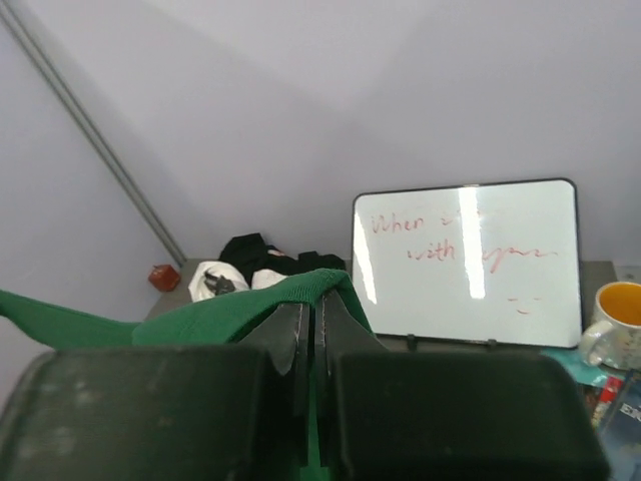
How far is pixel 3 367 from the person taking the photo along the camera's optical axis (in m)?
0.78

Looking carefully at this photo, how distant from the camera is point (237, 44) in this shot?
0.70 m

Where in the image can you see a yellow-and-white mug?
[616,321]

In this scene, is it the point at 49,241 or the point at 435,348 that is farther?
the point at 49,241

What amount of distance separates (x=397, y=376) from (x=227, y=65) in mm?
798

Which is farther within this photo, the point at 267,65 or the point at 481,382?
the point at 267,65

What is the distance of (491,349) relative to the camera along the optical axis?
0.69m

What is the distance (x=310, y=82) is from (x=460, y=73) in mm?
257

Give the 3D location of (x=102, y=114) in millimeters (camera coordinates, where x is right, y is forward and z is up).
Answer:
(-512, 907, 293)

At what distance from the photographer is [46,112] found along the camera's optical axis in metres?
0.86

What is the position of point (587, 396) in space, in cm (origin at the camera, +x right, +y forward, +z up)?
(41.3, 60.3, -24.3)

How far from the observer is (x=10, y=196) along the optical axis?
79.1cm

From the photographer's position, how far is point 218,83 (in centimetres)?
76.5

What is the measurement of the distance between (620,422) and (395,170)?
0.54m

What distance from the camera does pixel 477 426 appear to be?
0.101 feet

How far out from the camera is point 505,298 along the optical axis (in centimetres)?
69.9

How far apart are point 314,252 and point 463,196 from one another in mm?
412

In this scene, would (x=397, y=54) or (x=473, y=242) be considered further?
(x=473, y=242)
